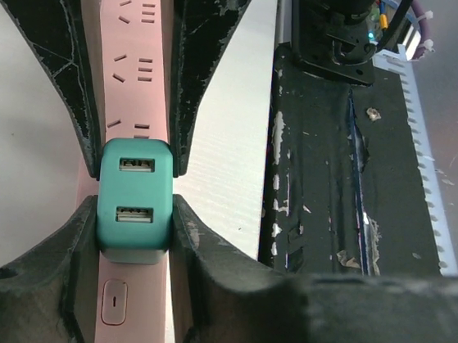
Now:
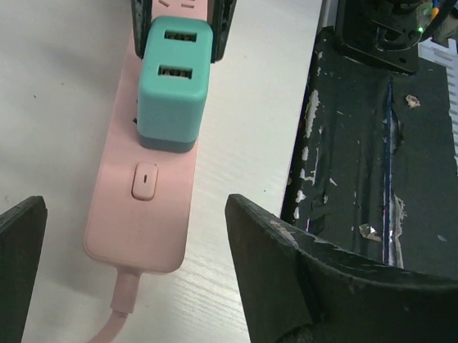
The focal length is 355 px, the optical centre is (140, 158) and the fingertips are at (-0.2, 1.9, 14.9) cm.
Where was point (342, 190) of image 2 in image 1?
[317, 217]
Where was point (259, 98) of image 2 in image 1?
[224, 127]
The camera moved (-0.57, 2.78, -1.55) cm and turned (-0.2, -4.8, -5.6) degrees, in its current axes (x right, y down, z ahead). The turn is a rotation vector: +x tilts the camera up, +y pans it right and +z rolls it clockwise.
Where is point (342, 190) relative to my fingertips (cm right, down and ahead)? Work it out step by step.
Same point in image 1: (317, 217)
Lens distortion: small
With the camera's turn undone = (317, 217) rotated by (0.2, 4.8, 5.6) degrees = (349, 238)
Disparity in y = 238 - 190 = 48 px
Pixels from centre = 238 - 158 = 80 px
Depth = (focal length * move down - pixels from centre * move ahead) / disparity = (355 * 2.78 - 80 * (-1.55)) / 48 = (986.9 - (-124)) / 48 = 1110.9 / 48 = 23.1 cm
Right of the camera ~ 13.3 cm
Down from the camera ~ 2.1 cm
From the fingertips = (right, down, depth) - fingertips = (13.3, 2.1, 23.1) - (-0.2, 1.9, 14.9) = (13.5, 0.2, 8.2) cm
If I closed now, would that point be between the fingertips? no
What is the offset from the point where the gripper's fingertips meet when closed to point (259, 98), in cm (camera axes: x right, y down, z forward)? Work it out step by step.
Same point in image 1: (224, 127)
Lens distortion: small
With the camera's turn undone = (224, 127) rotated by (0.2, 4.8, 5.6) degrees = (259, 135)
Disparity in y = 135 - 98 = 37 px
Pixels from centre = 135 - 158 = -23 px
Depth = (focal length * move down - pixels from centre * move ahead) / disparity = (355 * 2.78 - (-23) * (-1.55)) / 37 = (986.9 - 35.65) / 37 = 951.25 / 37 = 25.7 cm
Right of the camera = (x - centre x) * depth / focal length = (259 - 140) * 25.7 / 355 = 8.6 cm
Down from the camera = (y - centre y) * depth / focal length = (98 - 158) * 25.7 / 355 = -4.3 cm
From the fingertips = (right, down, depth) - fingertips = (8.6, -4.3, 25.7) - (-0.2, 1.9, 14.9) = (8.8, -6.2, 10.8) cm
If I closed now, would that point be between the fingertips? no
